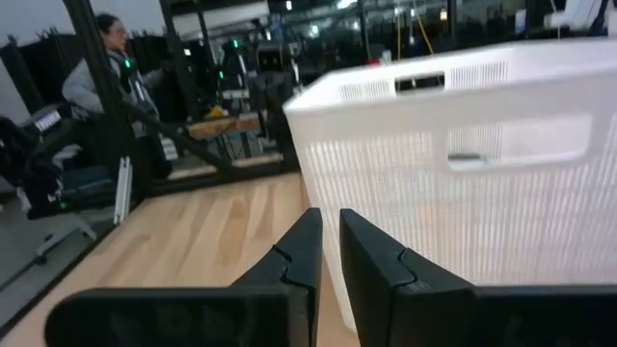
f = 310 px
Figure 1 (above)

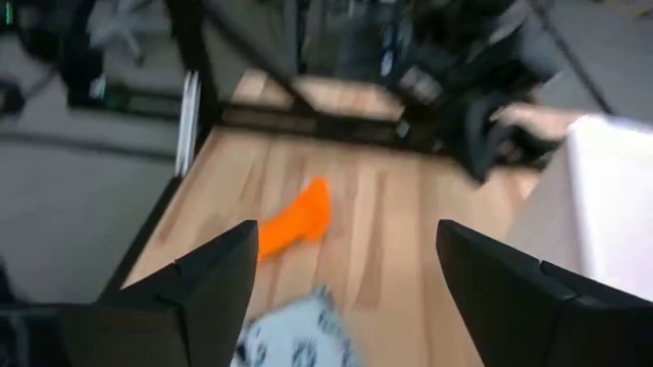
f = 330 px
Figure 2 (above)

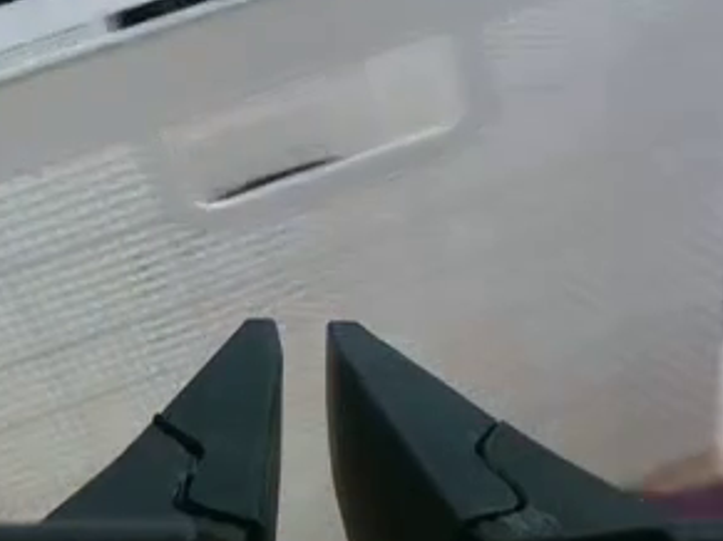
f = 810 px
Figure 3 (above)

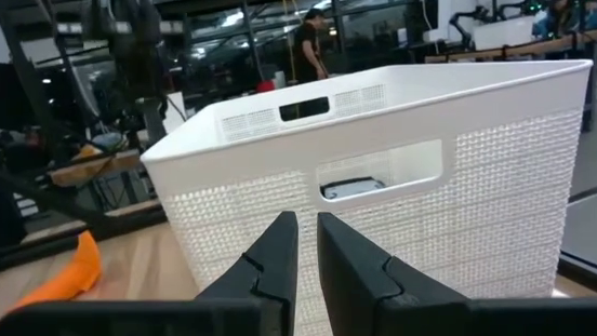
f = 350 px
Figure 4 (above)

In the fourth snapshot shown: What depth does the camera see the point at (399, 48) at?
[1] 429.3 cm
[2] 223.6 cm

[1]

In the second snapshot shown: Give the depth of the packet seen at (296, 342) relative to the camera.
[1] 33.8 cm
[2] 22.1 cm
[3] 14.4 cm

[1]

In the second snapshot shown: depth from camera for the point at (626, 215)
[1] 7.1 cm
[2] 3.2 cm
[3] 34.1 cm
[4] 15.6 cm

[3]

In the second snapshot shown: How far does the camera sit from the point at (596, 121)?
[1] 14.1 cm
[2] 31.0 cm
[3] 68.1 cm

[2]

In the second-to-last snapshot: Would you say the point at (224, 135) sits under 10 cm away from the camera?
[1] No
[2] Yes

[1]

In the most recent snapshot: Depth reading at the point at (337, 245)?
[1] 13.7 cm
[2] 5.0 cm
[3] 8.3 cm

[3]

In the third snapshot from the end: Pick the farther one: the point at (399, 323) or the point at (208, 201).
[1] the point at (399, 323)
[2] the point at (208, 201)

[2]

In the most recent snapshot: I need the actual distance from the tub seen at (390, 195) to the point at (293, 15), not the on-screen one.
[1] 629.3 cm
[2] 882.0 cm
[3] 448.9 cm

[3]

